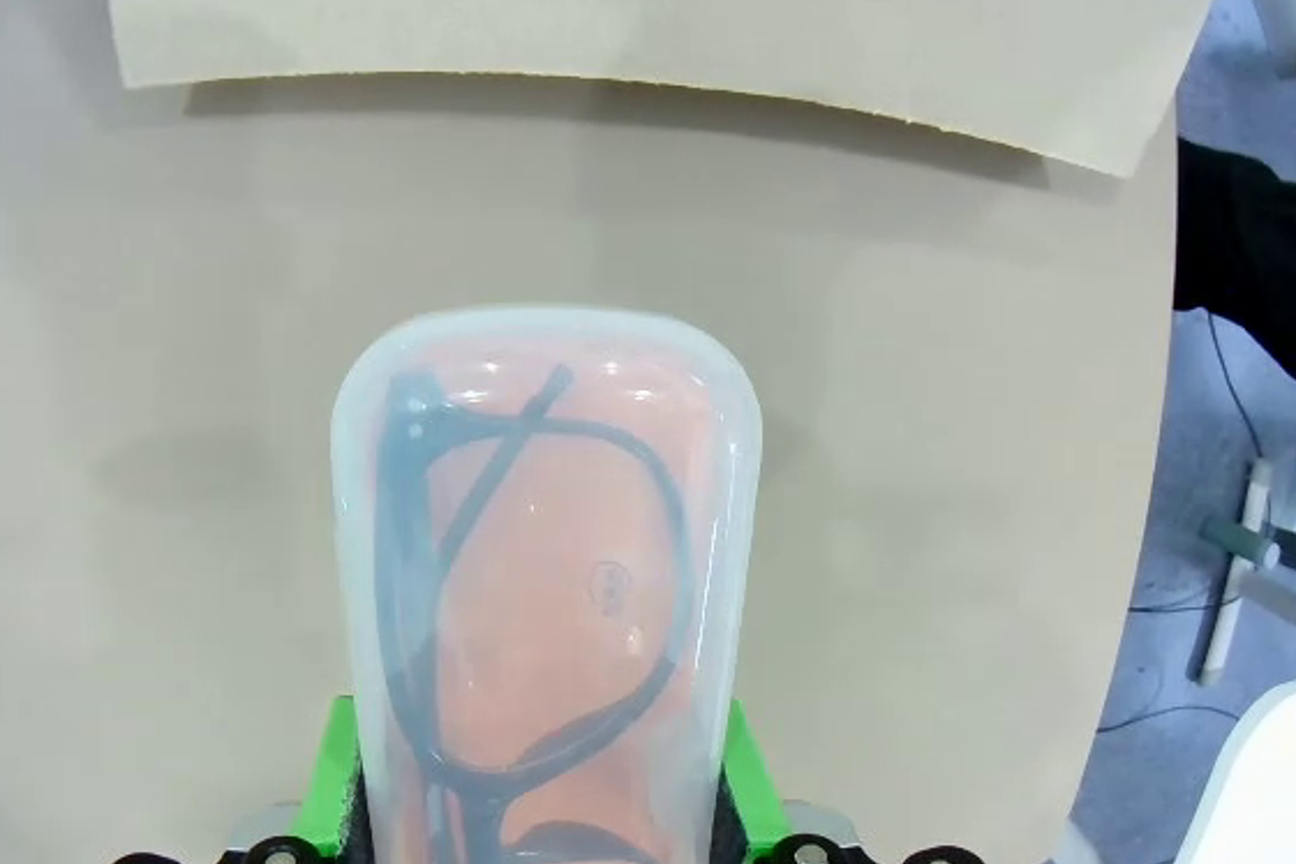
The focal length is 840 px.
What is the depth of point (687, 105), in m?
0.246
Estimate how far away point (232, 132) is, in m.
0.230
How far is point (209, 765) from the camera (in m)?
0.299
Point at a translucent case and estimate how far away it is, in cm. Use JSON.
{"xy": [544, 467], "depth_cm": 11.0}
